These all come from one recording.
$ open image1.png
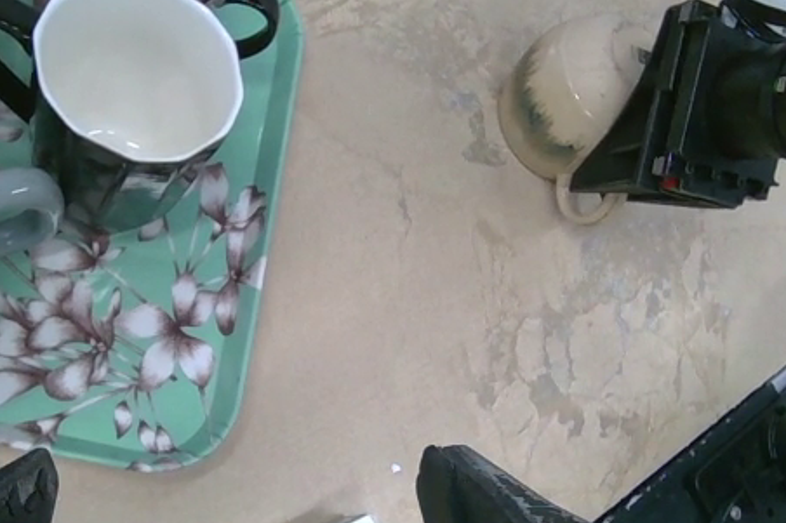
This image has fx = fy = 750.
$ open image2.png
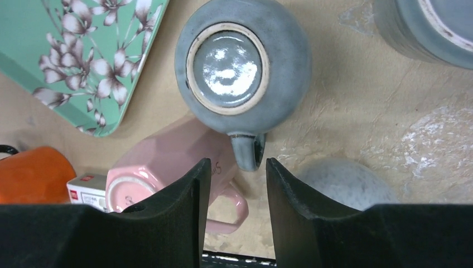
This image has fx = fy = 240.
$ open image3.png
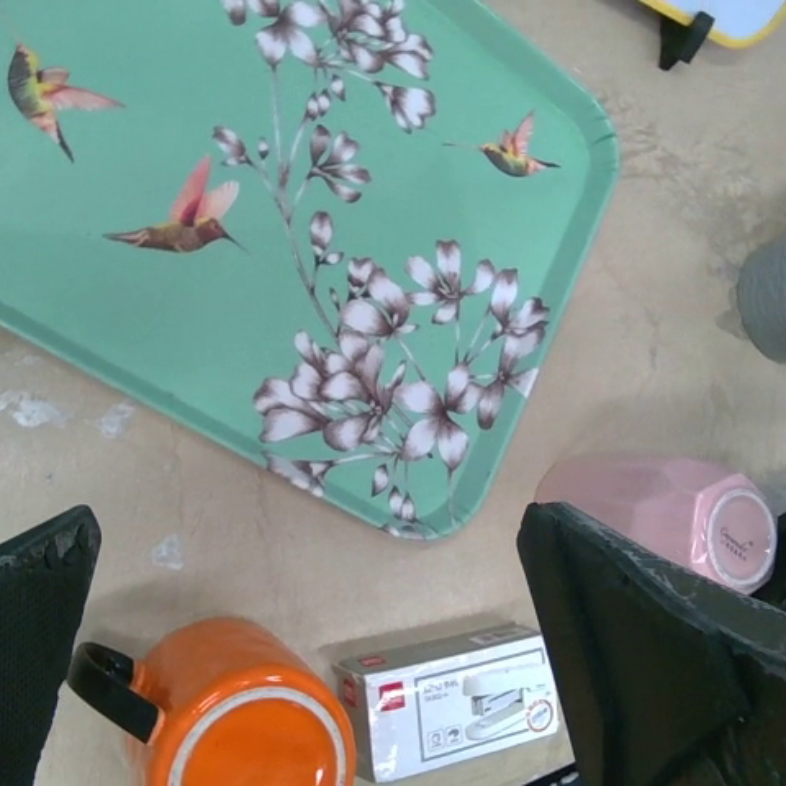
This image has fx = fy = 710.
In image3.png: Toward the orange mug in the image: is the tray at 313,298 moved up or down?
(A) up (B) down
B
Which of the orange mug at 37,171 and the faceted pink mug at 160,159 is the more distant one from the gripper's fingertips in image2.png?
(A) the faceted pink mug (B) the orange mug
B
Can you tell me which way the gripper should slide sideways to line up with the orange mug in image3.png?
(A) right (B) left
B
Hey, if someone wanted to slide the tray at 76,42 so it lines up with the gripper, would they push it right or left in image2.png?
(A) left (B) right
B
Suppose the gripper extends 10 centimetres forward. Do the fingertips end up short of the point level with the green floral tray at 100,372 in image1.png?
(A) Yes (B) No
A
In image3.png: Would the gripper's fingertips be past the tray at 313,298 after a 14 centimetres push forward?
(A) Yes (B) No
B
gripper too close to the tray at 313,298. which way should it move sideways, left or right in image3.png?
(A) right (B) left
A
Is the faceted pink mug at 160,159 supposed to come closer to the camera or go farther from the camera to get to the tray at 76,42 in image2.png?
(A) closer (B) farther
B
